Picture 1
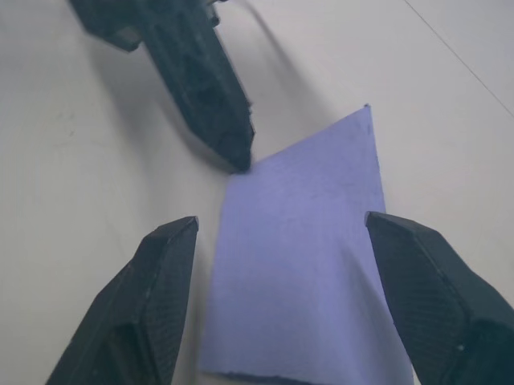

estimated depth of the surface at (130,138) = 131 mm
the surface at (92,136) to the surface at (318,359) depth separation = 37 mm
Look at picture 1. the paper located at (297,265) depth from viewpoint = 109 mm
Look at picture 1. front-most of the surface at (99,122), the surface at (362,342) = the surface at (362,342)
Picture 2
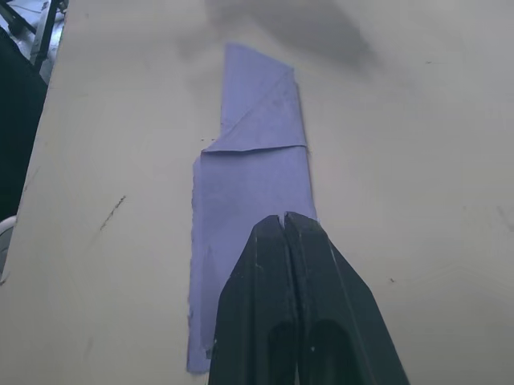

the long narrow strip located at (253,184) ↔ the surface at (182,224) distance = 29 mm
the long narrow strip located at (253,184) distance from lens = 112 mm
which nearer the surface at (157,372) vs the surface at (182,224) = the surface at (157,372)
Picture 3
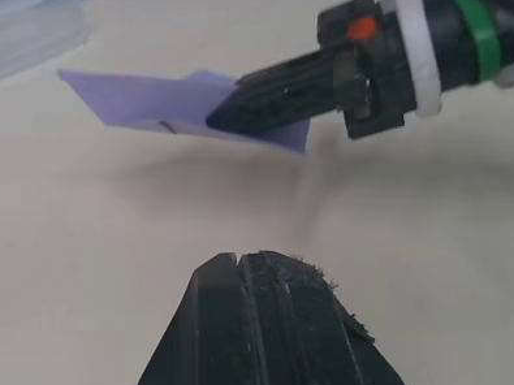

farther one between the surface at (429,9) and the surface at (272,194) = the surface at (272,194)
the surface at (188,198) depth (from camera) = 312 mm
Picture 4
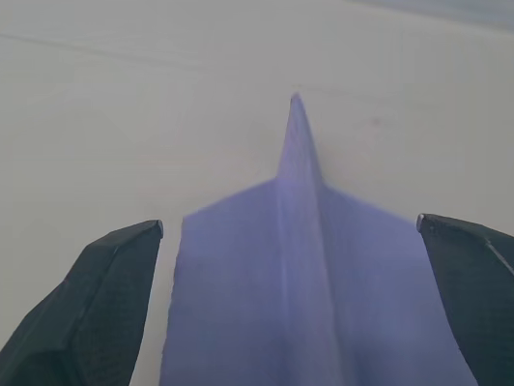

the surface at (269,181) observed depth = 155 mm
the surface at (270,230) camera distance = 127 mm
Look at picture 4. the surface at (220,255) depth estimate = 123 mm
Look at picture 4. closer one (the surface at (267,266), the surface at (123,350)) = the surface at (123,350)
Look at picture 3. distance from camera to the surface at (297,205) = 298 mm
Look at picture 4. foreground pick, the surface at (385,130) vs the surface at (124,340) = the surface at (124,340)
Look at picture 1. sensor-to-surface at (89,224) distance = 110 mm
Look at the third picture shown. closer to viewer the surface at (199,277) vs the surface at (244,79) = the surface at (199,277)
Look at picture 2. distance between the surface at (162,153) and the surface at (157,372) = 78 mm
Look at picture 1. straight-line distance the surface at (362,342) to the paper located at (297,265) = 31 mm
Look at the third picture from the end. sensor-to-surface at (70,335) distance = 96 mm
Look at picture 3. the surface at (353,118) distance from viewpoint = 246 mm
